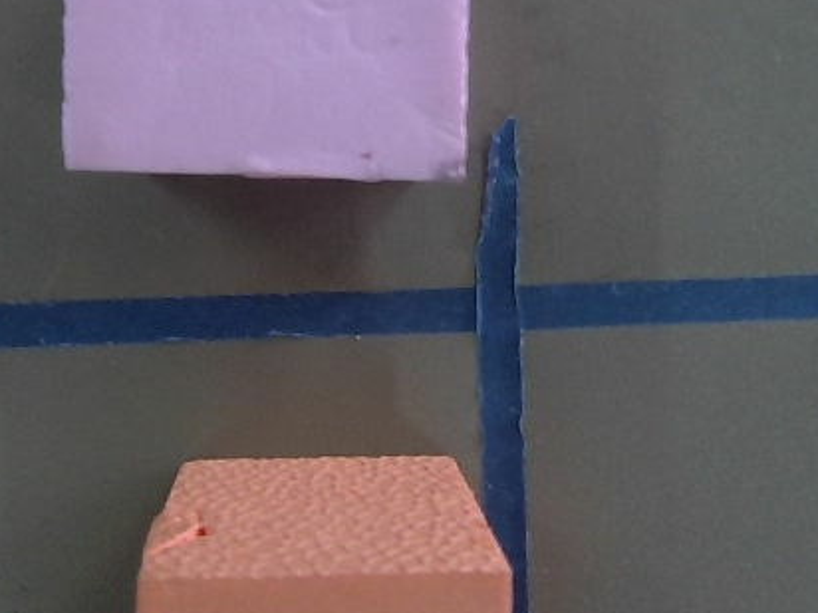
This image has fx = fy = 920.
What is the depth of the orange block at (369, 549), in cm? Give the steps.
Real span ≈ 5.9 cm
Edge pixels: (145, 549), (499, 549)
Span in the image = 499 - 145 = 354 px
Distance from the camera = focal length * real span / span in the image = 920 * 5.9 / 354 = 15.3 cm
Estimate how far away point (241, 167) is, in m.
0.143
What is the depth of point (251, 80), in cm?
14.2
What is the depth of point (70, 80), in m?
0.141
